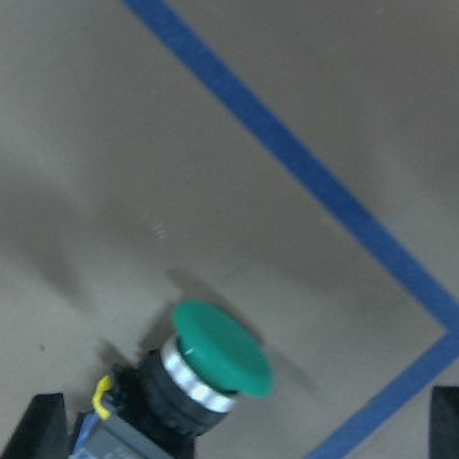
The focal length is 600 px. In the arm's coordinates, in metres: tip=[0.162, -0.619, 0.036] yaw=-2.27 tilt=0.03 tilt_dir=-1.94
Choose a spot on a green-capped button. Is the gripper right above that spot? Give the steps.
Green-capped button: at (216, 347)
Where the gripper would land: (235, 370)
Error right in the image ≈ -0.006 m
Error up in the image ≈ 0.007 m
Image right, in the arm's axes = (cos(yaw), sin(yaw)) = (cos(-2.27), sin(-2.27)) = (-0.644, -0.765)
Image up, in the arm's axes = (-sin(yaw), cos(yaw)) = (0.765, -0.644)
Move = error right × image right + error up × image up = -0.006 × (-0.644, -0.765) + 0.007 × (0.765, -0.644) = (0.009, 0.000) m
New position = tip + move = (0.162, -0.619) + (0.009, 0.000) = (0.171, -0.619) m
Distance to move = √(0.009² + 0.000²) = 0.009 m
Lined up (within 0.02 m)? 0.009 < 0.02, so yes
